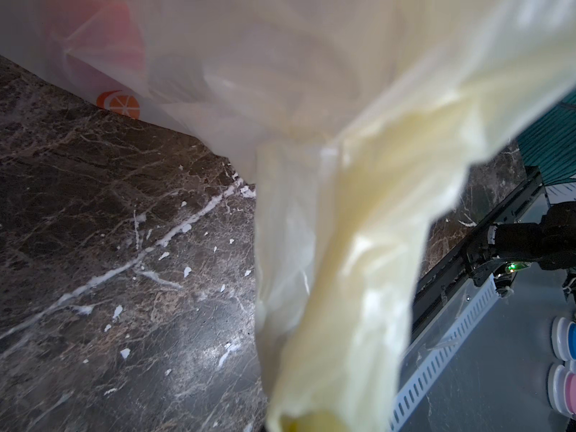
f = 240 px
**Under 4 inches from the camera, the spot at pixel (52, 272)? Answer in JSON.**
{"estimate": false}

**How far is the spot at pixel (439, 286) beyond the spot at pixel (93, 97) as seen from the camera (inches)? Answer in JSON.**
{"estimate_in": 6.4}

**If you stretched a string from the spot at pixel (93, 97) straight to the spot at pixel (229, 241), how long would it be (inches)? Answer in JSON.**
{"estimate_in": 6.0}

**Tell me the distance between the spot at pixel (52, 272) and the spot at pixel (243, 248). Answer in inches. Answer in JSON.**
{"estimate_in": 5.4}

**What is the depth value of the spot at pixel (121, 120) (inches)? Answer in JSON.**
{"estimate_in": 8.3}

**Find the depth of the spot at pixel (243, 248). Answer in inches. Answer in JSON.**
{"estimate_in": 9.6}

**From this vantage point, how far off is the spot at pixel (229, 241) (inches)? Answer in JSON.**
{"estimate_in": 9.4}

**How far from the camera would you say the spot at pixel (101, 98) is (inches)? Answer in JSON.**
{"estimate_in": 7.8}

